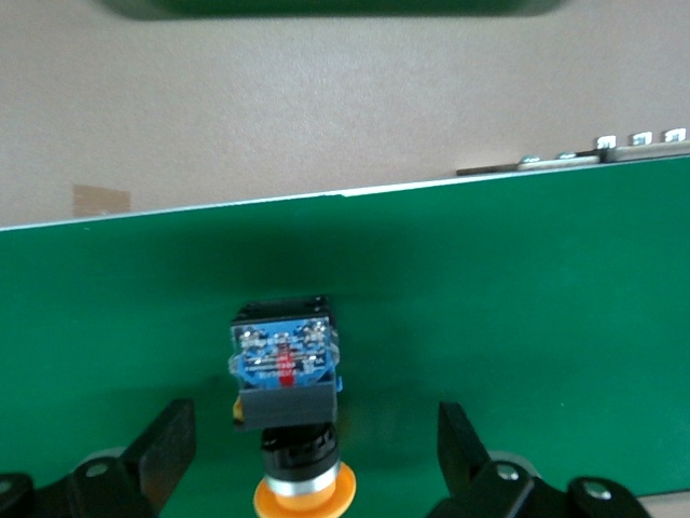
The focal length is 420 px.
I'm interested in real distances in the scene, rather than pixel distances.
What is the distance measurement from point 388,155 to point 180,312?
5.11 inches

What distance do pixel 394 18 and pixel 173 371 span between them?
0.19m

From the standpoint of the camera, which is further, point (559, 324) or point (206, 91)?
point (206, 91)

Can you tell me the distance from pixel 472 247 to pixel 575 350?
6.4 cm

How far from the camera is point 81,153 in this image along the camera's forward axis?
213mm

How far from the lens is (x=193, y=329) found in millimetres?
161

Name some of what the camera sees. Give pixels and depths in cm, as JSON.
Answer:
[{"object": "yellow-capped button", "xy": [287, 394], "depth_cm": 13.7}]

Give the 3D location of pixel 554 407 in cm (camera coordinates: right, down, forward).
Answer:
(8.8, 6.2, 17.6)

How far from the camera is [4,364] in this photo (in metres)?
0.16

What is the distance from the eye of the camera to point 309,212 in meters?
0.15

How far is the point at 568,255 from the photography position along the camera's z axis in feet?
0.54

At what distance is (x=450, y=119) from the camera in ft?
0.72

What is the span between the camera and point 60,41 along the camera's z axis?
20.3 cm

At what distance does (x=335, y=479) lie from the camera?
0.15m

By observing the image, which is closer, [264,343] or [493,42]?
[264,343]

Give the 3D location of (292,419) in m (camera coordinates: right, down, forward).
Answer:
(-0.018, 0.052, 0.138)

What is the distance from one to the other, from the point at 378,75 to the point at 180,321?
152mm

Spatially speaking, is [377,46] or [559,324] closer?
[559,324]
